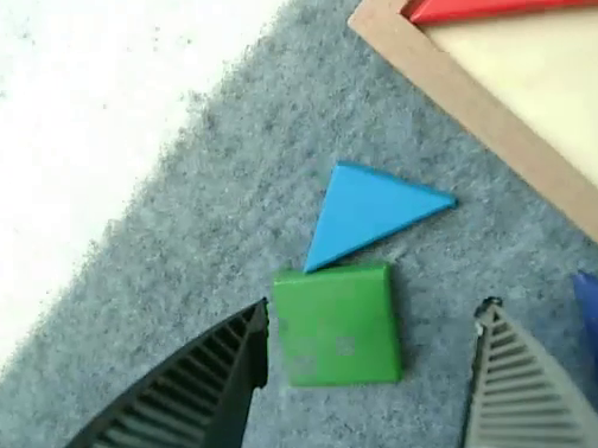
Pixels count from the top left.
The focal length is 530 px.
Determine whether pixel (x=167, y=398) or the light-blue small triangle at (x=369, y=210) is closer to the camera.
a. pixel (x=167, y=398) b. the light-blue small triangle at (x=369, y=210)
a

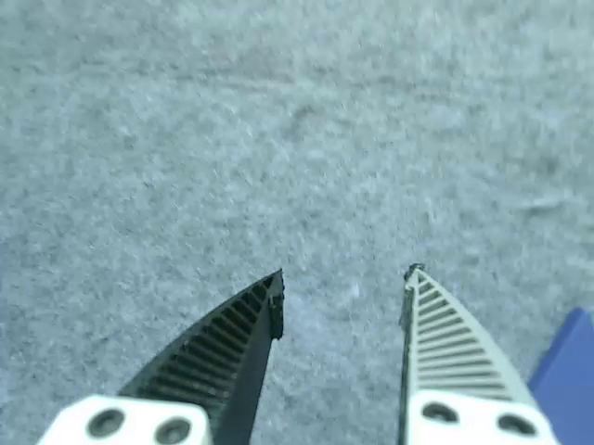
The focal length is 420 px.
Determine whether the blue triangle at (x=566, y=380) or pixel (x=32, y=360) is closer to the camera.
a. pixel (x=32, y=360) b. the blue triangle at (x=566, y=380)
b

